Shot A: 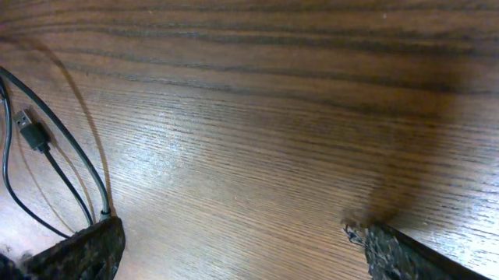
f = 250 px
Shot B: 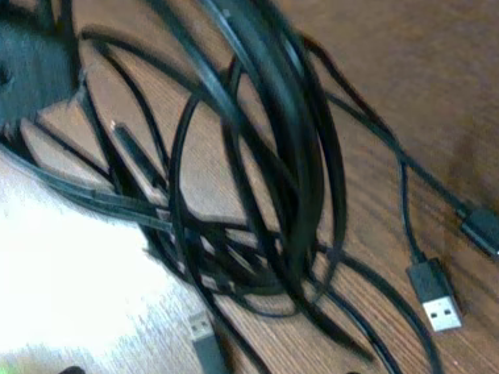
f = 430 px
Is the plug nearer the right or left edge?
Right

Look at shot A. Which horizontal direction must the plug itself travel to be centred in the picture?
Right

